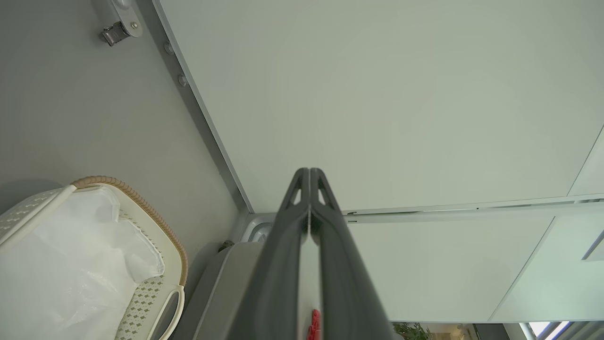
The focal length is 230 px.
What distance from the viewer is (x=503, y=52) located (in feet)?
1.632

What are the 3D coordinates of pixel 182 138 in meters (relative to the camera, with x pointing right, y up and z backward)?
(-0.385, 0.127, -0.713)

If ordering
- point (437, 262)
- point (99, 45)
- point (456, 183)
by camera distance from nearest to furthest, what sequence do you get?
point (99, 45) → point (456, 183) → point (437, 262)

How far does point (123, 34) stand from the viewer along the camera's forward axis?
504mm

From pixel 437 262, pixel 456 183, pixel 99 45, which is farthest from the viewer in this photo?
pixel 437 262

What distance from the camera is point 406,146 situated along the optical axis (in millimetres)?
673

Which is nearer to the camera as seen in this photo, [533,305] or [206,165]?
[206,165]

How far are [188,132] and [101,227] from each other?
0.447 m

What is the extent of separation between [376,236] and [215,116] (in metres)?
0.698

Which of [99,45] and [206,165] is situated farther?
[206,165]

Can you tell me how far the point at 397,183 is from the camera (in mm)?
748

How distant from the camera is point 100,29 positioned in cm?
48.6

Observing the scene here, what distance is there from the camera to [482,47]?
0.503 meters

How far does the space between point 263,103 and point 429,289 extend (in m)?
1.024

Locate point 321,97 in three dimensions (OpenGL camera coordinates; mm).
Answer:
(47, 228, -643)

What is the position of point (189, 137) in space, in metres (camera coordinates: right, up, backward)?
(-0.379, 0.135, -0.743)

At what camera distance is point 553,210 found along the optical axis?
0.676 metres

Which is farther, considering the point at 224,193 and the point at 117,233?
the point at 224,193

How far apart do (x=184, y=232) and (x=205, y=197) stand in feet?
0.486

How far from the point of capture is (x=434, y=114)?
606 mm

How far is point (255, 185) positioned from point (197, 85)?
37.3 centimetres

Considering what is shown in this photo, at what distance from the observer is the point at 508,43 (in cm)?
48.7

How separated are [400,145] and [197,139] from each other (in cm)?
66.4
